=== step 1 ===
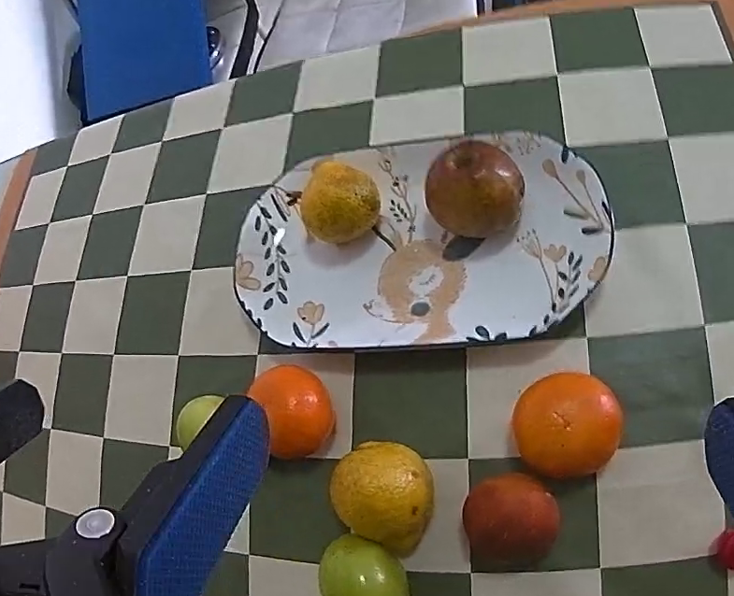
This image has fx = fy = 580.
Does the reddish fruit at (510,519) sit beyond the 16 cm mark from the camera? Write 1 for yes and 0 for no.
1
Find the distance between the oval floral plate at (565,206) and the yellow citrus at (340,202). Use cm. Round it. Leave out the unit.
15
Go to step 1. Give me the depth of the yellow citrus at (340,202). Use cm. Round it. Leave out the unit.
38
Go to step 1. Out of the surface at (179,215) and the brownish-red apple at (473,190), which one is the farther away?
surface at (179,215)
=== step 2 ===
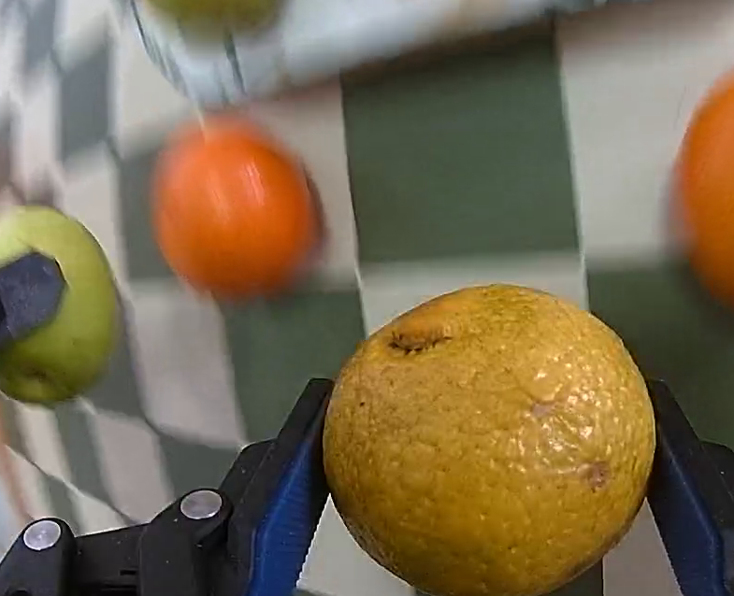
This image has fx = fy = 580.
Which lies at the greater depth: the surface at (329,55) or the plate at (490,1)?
surface at (329,55)
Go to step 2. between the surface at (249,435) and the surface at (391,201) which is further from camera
surface at (249,435)
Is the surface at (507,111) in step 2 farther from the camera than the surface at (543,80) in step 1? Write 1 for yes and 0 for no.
0
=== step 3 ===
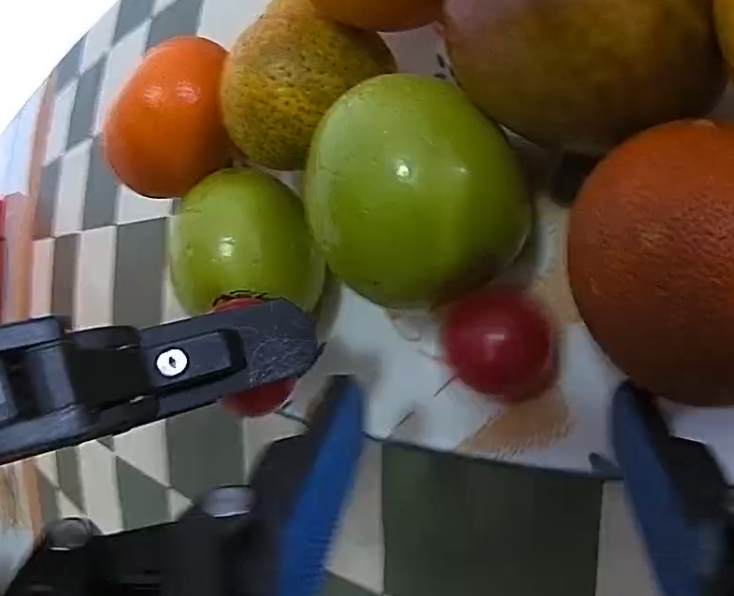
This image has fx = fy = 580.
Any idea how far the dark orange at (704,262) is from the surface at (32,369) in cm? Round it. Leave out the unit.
10
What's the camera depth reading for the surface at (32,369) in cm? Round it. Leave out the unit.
8
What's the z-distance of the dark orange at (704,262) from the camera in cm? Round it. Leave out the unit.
8
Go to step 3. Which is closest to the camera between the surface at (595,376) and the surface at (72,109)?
surface at (595,376)
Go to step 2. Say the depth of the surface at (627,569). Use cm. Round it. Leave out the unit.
17
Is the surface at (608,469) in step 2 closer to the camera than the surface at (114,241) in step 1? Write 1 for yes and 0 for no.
1
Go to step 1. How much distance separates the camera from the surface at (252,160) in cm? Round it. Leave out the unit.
51
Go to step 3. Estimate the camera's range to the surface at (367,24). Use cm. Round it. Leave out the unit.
14
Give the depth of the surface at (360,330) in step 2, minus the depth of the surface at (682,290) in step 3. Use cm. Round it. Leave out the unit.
13
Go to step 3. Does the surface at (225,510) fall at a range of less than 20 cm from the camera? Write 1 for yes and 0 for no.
1
